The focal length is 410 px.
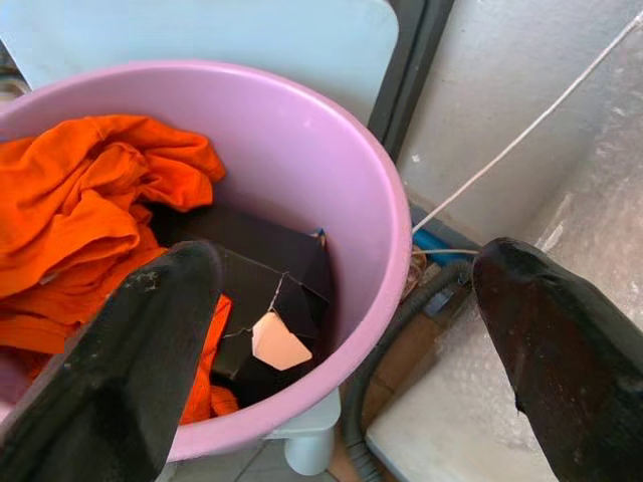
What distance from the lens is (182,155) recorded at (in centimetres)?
38.6

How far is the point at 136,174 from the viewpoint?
0.342 meters

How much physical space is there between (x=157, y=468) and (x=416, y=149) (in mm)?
890

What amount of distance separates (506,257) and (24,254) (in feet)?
0.997

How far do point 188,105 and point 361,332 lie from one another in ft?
0.891

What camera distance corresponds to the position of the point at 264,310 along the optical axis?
1.096 feet

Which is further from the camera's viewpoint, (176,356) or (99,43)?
(99,43)

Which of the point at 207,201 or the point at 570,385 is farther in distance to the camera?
the point at 207,201

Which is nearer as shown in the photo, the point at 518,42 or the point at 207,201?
the point at 207,201

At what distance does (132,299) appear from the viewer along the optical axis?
0.068 meters

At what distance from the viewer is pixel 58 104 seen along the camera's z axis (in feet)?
1.035

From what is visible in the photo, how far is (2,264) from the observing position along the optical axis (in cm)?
26.3

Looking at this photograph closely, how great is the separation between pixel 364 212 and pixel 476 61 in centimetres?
53.7

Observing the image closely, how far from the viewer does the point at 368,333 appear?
23.1cm

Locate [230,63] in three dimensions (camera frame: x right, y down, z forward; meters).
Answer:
(-0.083, -0.161, 0.366)

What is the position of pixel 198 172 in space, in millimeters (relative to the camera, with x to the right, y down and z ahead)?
(-119, -66, 390)

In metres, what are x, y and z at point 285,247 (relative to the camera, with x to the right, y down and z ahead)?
(-0.034, 0.007, 0.390)

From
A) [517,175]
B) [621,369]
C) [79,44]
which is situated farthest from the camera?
[517,175]

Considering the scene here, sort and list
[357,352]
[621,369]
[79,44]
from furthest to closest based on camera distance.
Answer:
[79,44]
[357,352]
[621,369]

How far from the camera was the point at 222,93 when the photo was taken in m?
0.372

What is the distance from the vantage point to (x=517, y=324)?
82mm

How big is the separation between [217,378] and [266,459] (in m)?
0.499

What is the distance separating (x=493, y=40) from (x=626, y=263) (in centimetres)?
62.1
